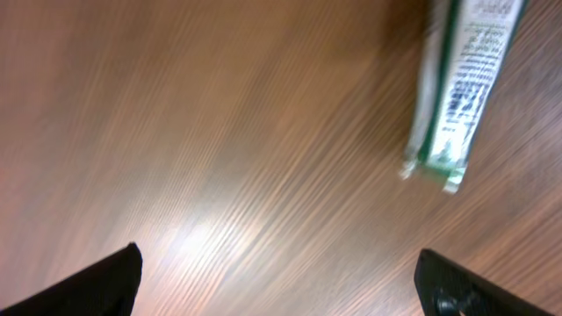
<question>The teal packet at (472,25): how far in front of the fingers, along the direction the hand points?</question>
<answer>That'd be 4.9 centimetres.</answer>
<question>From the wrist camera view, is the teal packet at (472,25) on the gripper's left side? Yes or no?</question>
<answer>No.</answer>
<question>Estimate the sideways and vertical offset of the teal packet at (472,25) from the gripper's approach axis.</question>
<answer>Go 7.5 centimetres right and 7.2 centimetres up.</answer>
